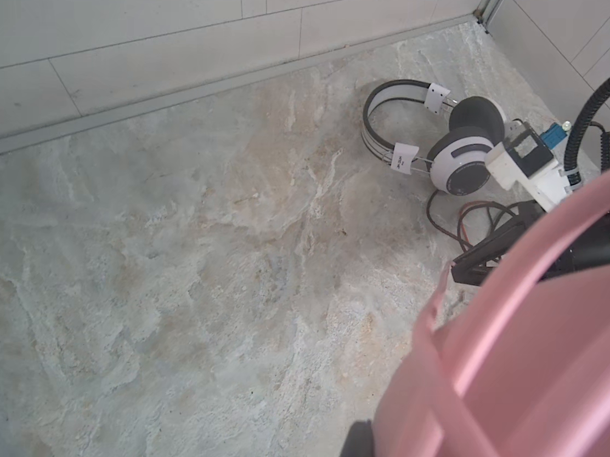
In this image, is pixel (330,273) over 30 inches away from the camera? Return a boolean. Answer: false
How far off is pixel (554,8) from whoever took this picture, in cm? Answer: around 64.6 centimeters
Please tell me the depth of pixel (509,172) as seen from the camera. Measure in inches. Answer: around 11.0 inches
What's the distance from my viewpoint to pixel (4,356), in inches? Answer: around 16.6 inches
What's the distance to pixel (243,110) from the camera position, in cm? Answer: around 57.5 centimeters
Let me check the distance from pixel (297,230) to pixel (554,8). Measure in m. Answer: around 0.661 meters
